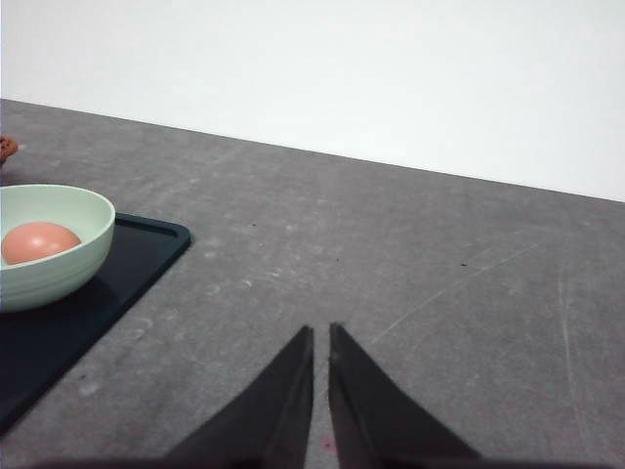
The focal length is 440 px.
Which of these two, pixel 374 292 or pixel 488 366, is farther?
pixel 374 292

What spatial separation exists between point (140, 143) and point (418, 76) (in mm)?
432

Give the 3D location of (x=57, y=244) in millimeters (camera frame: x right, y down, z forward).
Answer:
(-193, 8, 326)

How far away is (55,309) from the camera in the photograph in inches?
12.82

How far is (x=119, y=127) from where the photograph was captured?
0.735m

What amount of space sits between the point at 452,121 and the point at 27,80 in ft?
2.412

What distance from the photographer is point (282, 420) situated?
0.077 metres

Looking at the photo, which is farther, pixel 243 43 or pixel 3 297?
pixel 243 43

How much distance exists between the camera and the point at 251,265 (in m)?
0.411

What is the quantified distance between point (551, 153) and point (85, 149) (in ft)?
2.245

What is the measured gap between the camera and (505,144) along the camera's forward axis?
2.231ft

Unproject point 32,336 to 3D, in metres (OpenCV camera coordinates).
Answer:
(-0.194, 0.070, 0.299)

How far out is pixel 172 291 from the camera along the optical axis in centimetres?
36.4

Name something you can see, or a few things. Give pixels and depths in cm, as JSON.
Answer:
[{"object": "green bowl", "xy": [59, 265], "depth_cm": 28.7}, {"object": "brown egg", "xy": [39, 241], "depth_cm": 32.4}, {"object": "tray", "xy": [147, 254], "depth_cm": 40.3}]

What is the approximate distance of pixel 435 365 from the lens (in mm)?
323

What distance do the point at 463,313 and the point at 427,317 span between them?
0.036 meters

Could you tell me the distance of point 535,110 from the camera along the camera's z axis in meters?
0.650

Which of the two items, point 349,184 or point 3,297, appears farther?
point 349,184
